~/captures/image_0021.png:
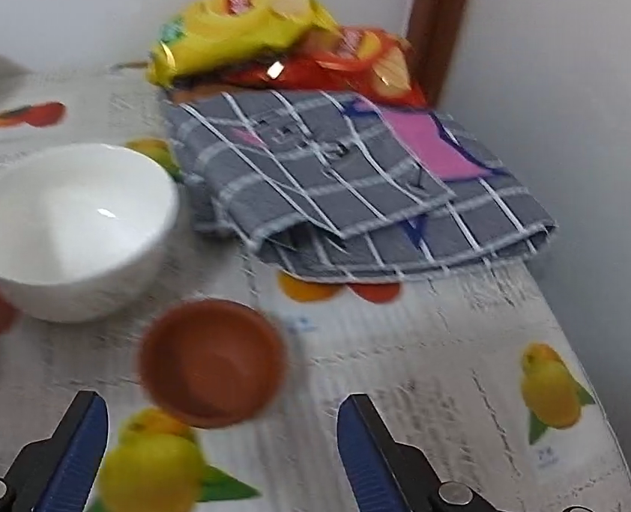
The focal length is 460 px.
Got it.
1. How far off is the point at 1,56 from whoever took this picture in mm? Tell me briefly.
It's about 421 mm away.
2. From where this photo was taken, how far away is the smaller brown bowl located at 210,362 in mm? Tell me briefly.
Estimated at 232 mm.
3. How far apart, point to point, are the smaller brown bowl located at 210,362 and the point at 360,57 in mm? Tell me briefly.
It comes to 330 mm.
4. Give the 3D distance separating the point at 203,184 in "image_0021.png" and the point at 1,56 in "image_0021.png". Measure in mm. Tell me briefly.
Approximately 378 mm.
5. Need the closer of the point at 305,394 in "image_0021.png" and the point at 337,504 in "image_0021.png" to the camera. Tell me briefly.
Pretty sure it's the point at 337,504 in "image_0021.png".
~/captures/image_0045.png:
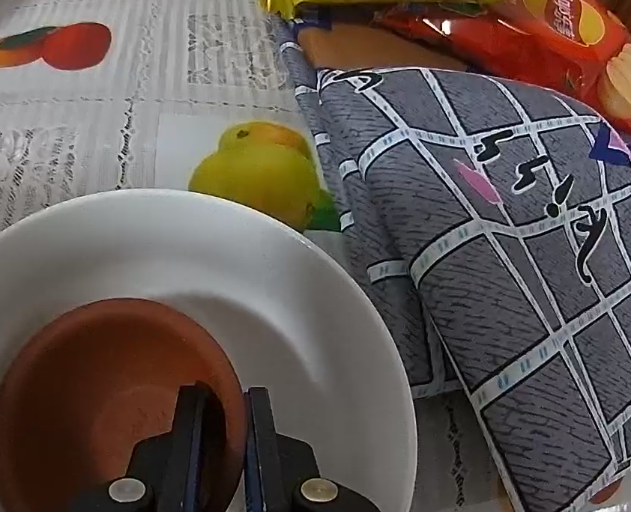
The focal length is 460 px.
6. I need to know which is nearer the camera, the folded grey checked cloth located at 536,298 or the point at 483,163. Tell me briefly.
That's the folded grey checked cloth located at 536,298.
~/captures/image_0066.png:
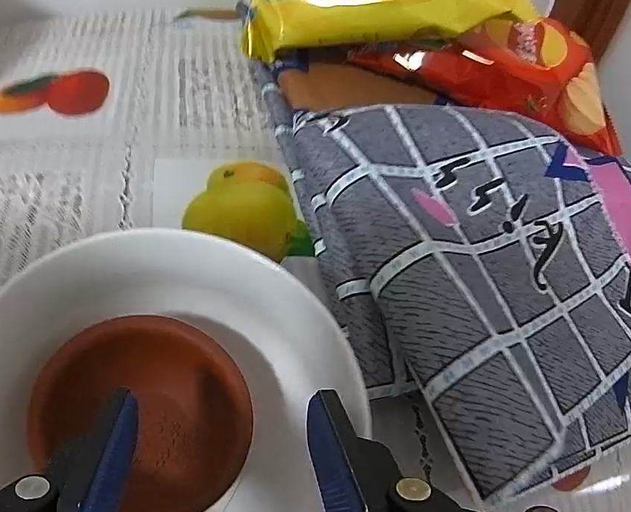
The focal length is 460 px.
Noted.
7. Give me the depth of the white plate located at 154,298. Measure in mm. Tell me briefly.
That's 147 mm.
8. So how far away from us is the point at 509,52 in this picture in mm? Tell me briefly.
276 mm or so.
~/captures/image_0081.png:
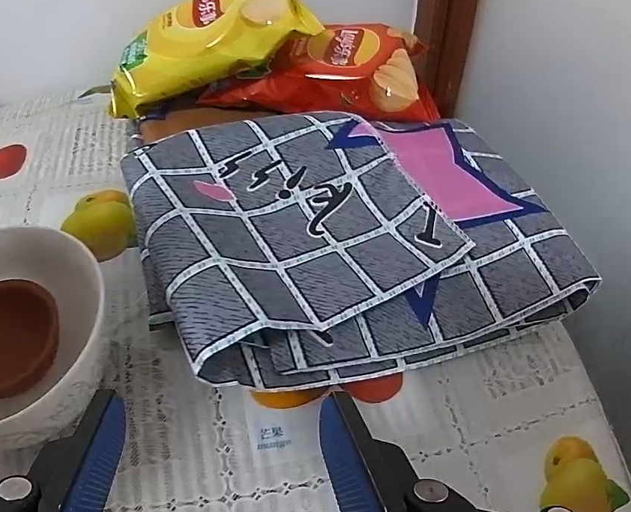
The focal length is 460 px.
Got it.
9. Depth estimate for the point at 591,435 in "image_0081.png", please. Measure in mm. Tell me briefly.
Roughly 222 mm from the viewpoint.
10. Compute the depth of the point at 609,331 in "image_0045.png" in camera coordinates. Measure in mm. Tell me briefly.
The depth is 164 mm.
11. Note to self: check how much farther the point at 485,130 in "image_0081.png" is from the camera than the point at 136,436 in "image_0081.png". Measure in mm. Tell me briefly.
About 309 mm.
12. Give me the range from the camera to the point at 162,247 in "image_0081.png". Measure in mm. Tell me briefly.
It's roughly 217 mm from the lens.
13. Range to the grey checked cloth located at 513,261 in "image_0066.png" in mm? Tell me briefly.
Estimated at 205 mm.
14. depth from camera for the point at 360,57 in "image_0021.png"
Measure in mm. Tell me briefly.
422 mm from the camera.
